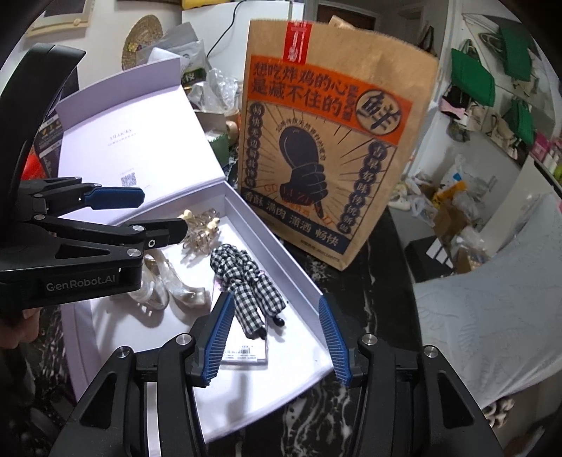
depth at the surface at (239, 276): 7.2 inches
spatial distance the surface at (385, 317) to the surface at (347, 168): 6.4 inches
depth reading for the surface at (454, 203): 49.9 inches
the surface at (347, 168) vs the surface at (385, 317) nearer: the surface at (347, 168)
the surface at (306, 130) z-depth: 6.5 inches
more distant of the surface at (308, 145) / the surface at (121, 120): the surface at (121, 120)
